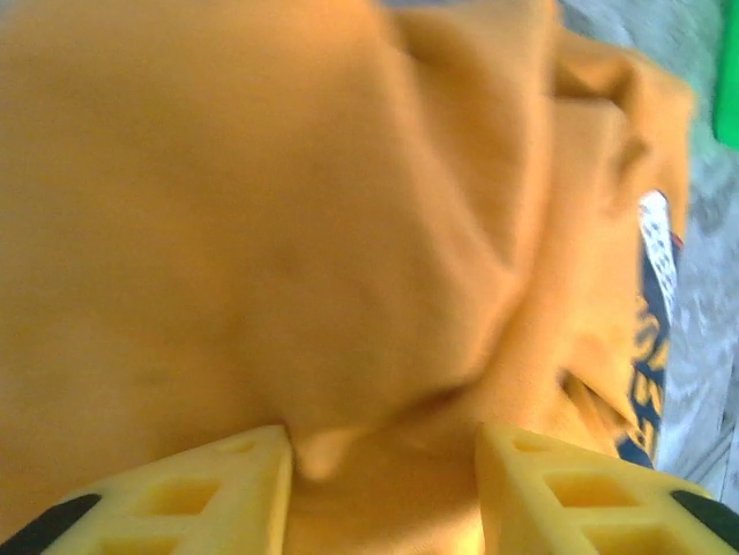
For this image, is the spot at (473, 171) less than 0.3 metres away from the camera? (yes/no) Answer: Yes
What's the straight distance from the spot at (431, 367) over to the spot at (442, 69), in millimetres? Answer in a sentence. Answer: The estimated distance from the spot at (442, 69) to the spot at (431, 367) is 71 millimetres.
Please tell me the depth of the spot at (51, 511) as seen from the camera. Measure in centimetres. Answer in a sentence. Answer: Along the camera's viewing axis, the spot at (51, 511) is 6.0 centimetres out.
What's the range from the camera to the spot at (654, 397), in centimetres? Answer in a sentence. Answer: The z-distance from the camera to the spot at (654, 397) is 27.7 centimetres.
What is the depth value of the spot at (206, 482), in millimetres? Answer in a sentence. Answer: From the viewpoint of this photo, the spot at (206, 482) is 70 millimetres away.
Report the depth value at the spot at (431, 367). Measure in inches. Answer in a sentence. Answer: The estimated depth of the spot at (431, 367) from the camera is 3.8 inches.
